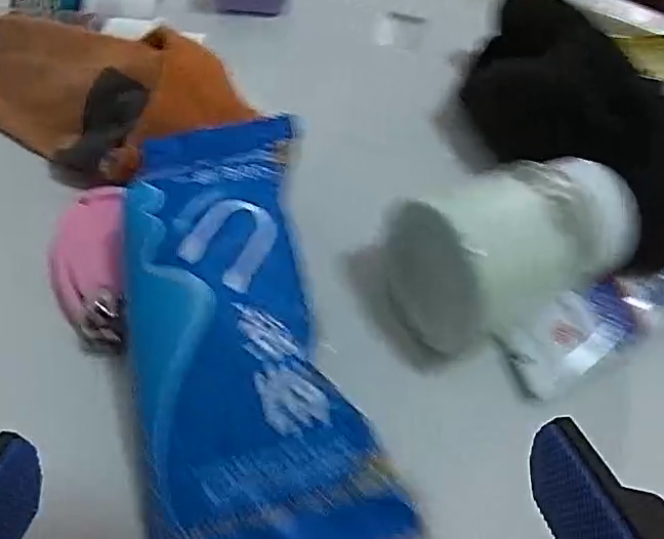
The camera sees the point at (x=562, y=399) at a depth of 17 centimeters.
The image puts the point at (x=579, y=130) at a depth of 18 centimeters.
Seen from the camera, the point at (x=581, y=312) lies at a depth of 18 centimeters.
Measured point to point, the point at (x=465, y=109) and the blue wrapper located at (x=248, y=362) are 14 centimeters apart.
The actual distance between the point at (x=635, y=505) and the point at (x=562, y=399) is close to 10 centimeters.
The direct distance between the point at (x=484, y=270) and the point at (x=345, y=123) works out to 10 centimeters.
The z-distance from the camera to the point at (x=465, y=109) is 22 centimeters.
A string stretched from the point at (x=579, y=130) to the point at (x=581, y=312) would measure 6 centimeters.
